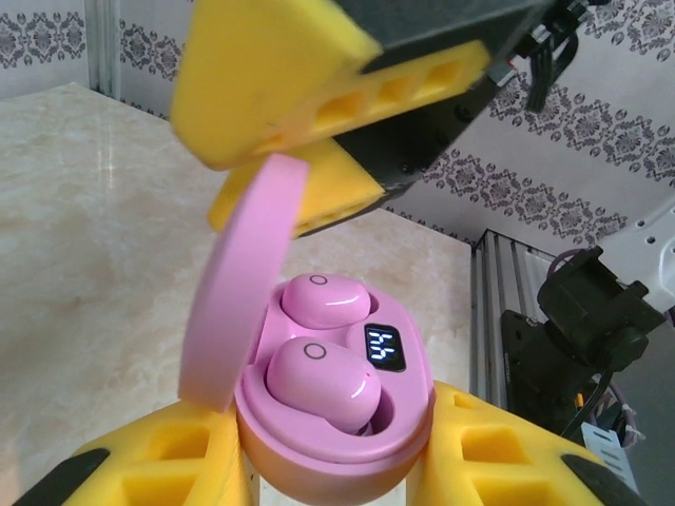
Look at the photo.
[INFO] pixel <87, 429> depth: 27.9 cm
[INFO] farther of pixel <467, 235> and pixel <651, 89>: pixel <467, 235>
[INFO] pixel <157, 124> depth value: 66.1 cm
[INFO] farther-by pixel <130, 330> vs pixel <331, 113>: 26.7 cm
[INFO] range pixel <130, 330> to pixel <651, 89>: 68.1 cm
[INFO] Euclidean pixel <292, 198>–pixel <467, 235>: 69.3 cm
